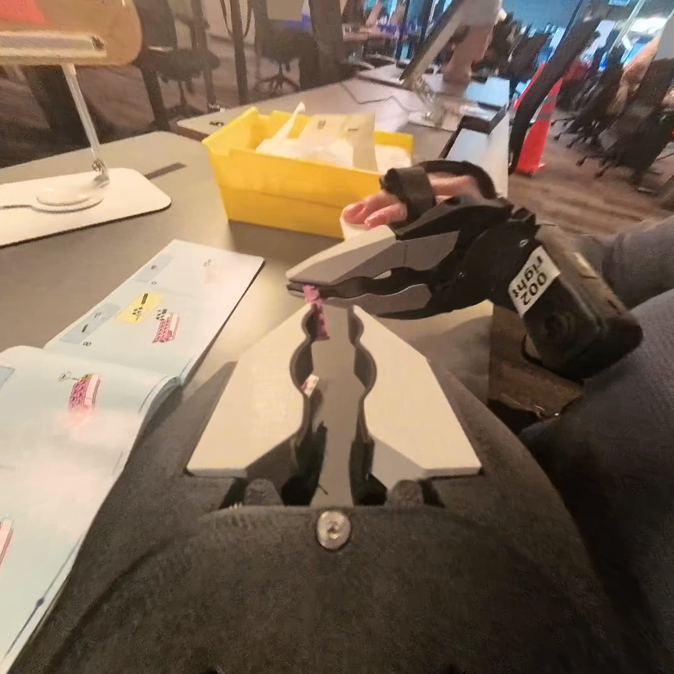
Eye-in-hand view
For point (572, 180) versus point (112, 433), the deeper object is point (572, 180).
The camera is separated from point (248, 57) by 337 cm.
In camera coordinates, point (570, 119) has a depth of 409 cm.
